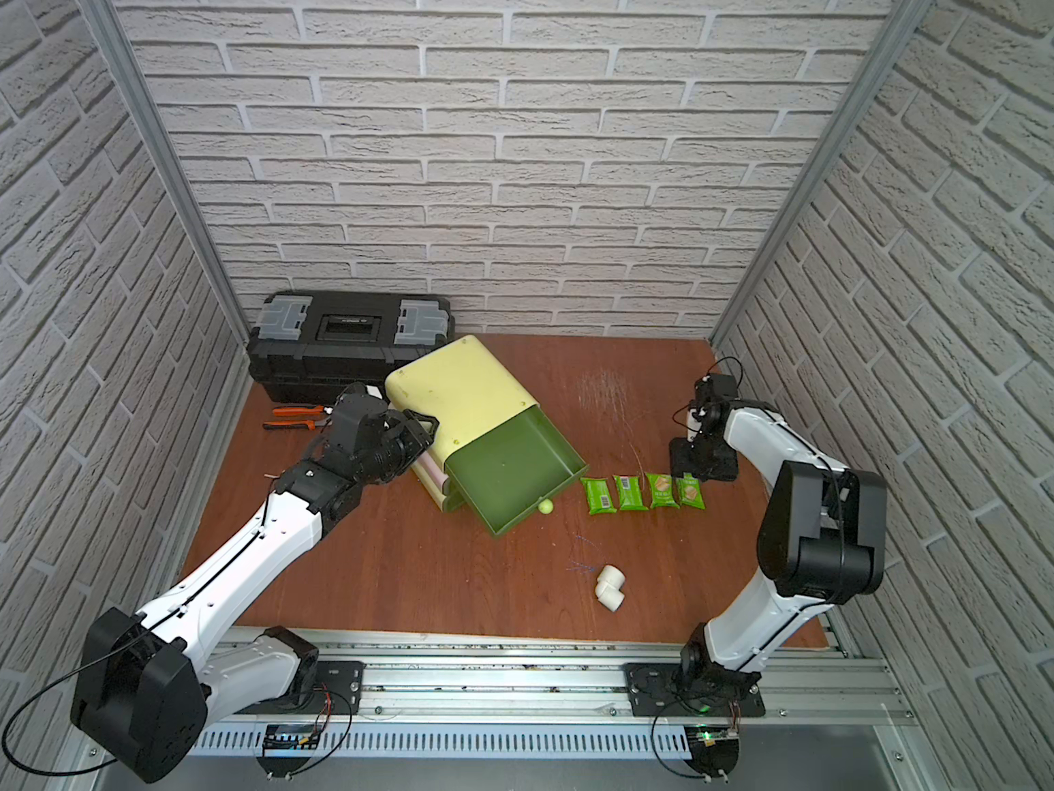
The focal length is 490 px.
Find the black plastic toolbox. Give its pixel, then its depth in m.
(302, 347), 0.972 m
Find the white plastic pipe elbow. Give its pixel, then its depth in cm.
(610, 581), 83.6 cm
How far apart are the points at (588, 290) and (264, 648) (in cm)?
95.3
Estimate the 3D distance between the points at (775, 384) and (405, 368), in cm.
78.9
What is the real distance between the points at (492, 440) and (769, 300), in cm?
73.6
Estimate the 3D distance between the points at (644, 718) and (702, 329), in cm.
88.3
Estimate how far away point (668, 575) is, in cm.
87.3
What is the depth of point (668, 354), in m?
1.235
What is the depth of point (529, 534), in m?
0.916
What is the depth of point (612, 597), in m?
0.826
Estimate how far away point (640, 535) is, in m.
0.921
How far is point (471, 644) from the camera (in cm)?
82.6
